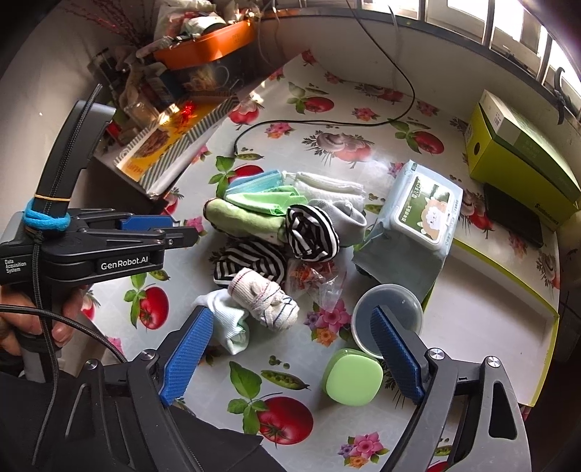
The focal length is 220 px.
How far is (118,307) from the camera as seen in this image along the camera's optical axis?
0.295 m

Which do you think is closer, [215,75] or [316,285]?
[316,285]

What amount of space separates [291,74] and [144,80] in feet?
1.675

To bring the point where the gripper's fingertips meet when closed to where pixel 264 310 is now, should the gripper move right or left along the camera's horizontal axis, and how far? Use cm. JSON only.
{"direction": "left", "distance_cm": 2.7}

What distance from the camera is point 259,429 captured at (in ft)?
0.662

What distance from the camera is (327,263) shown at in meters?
0.249

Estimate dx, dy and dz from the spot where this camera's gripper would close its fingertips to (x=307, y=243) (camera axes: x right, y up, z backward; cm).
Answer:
(1.7, 4.0, -10.3)

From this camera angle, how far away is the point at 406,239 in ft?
0.684

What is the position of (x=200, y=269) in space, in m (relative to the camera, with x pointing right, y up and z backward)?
(-0.129, -0.033, -0.303)

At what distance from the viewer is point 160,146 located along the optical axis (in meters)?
0.466

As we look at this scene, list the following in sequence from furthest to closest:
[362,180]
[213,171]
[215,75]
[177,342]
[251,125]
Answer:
[215,75], [251,125], [213,171], [362,180], [177,342]

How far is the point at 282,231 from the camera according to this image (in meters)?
0.255

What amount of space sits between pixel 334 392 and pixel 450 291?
0.193 m

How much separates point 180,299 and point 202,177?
22.4 cm

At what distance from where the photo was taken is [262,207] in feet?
0.842

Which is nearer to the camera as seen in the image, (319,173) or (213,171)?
(319,173)

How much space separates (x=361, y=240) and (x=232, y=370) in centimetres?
22.0

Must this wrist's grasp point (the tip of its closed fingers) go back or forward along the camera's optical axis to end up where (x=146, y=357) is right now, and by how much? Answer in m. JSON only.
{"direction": "back", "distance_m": 0.061}

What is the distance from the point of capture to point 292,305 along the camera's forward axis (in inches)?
9.15

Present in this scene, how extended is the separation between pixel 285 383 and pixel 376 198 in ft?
0.900

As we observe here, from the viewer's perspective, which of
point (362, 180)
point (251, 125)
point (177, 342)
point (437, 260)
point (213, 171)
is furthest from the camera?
point (251, 125)

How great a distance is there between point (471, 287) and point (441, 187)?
0.458 feet

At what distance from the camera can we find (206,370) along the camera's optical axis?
242 millimetres

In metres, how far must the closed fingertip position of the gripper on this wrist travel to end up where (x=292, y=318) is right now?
0.104

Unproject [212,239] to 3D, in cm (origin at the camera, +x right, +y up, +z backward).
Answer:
(-11.5, 1.1, -31.9)

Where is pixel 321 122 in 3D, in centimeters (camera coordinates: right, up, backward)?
(6.2, 24.5, -39.2)

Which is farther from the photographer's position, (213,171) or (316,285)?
(213,171)
